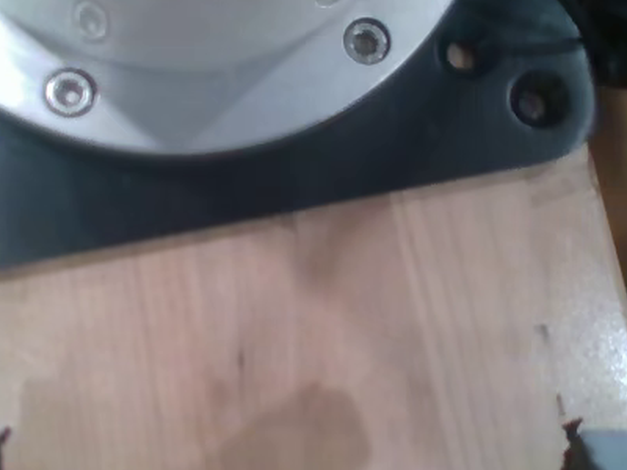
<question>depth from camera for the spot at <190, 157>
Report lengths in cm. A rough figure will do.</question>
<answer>I'd estimate 16 cm.</answer>
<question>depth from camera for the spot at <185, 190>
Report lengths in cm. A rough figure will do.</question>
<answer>I'd estimate 16 cm.</answer>
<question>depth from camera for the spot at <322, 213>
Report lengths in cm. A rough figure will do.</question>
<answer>I'd estimate 19 cm.</answer>
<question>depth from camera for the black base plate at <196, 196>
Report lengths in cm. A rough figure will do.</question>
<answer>I'd estimate 16 cm.</answer>
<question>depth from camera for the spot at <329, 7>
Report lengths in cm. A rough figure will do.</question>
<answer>I'd estimate 12 cm.</answer>
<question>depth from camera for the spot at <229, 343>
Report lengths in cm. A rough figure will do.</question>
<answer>I'd estimate 18 cm.</answer>
